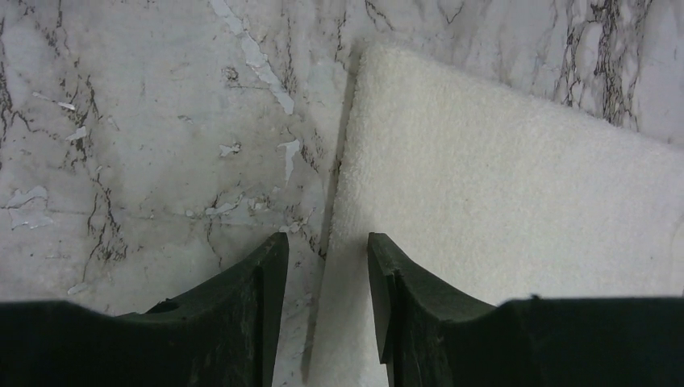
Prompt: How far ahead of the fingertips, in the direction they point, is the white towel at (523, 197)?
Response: The white towel: 4.0 centimeters.

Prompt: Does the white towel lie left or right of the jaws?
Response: right

